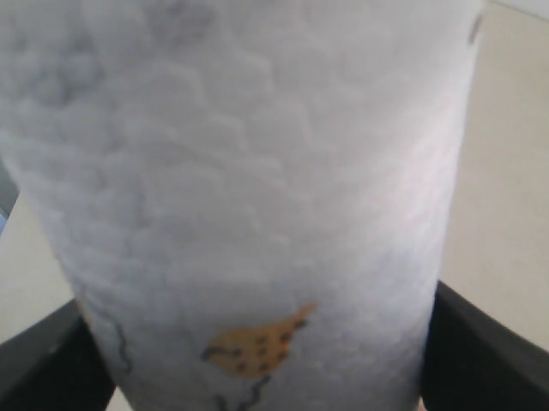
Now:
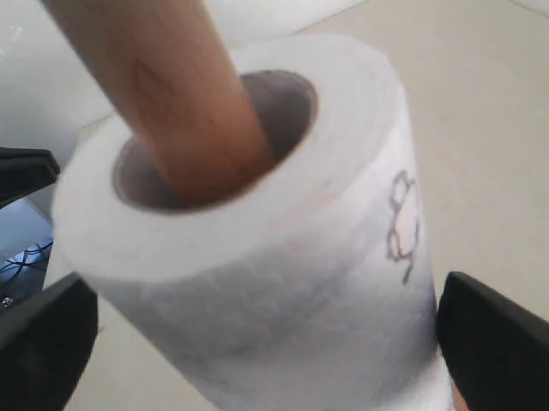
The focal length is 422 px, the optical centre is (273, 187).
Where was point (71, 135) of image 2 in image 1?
hidden
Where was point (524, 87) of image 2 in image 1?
[507, 74]
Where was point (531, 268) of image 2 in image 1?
[510, 257]
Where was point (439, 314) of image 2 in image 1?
on the gripper
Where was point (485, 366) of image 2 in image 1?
on the gripper
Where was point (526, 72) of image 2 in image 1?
[510, 59]
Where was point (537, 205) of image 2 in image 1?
[519, 190]
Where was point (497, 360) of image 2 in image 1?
on the gripper
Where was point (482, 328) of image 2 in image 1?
on the gripper
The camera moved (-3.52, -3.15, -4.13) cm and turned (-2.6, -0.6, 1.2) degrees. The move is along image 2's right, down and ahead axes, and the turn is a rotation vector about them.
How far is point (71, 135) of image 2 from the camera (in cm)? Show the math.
Match in image 1: hidden, so can't triangulate
Depth by eye ≈ 79.5 cm
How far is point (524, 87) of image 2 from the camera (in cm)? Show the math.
Match in image 1: (507, 74)
Lens distortion: small
Corrected for the turn = (507, 74) rotated by (2.6, 0.6, -1.2) degrees = (513, 47)
Disparity in y = 47 - 87 = -40 px
Pixels from centre = 47 - 187 = -140 px
Depth = (focal length * move down - pixels from centre * move ahead) / disparity = (422 * (-3.15) - (-140) * (-4.13)) / (-40) = (-1329.3 - 578.2) / (-40) = -1907.5 / (-40) = 47.7 cm
